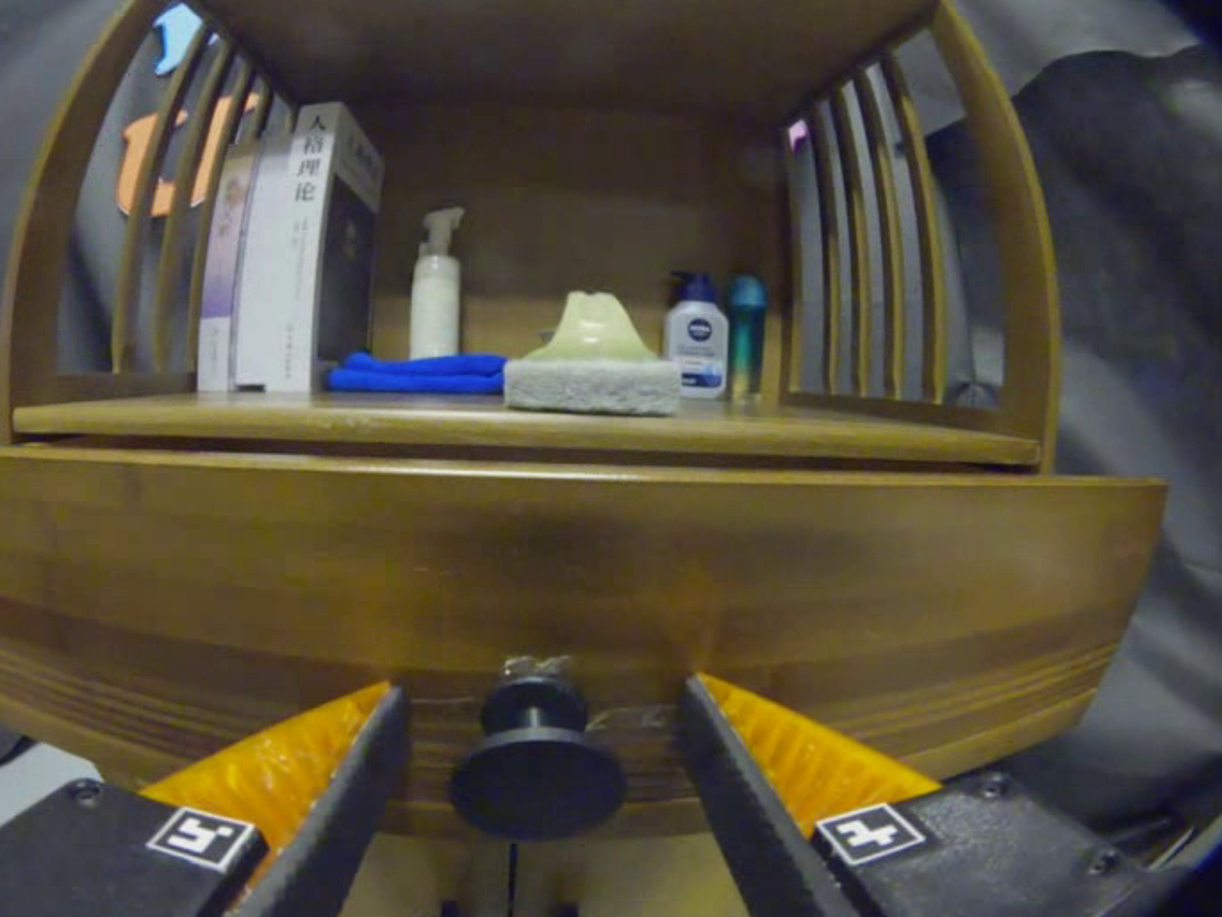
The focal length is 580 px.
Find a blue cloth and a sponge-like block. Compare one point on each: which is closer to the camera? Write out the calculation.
Blue cloth: at (452, 375), depth ≈ 40.3 cm
Sponge-like block: at (548, 384), depth ≈ 21.5 cm
Compare the depths: 21.5 < 40.3
Closer: sponge-like block
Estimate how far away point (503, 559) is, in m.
0.134
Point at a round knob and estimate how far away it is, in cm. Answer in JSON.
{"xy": [539, 773], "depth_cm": 10.5}
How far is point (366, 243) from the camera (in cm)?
48.4
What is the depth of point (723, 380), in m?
0.524
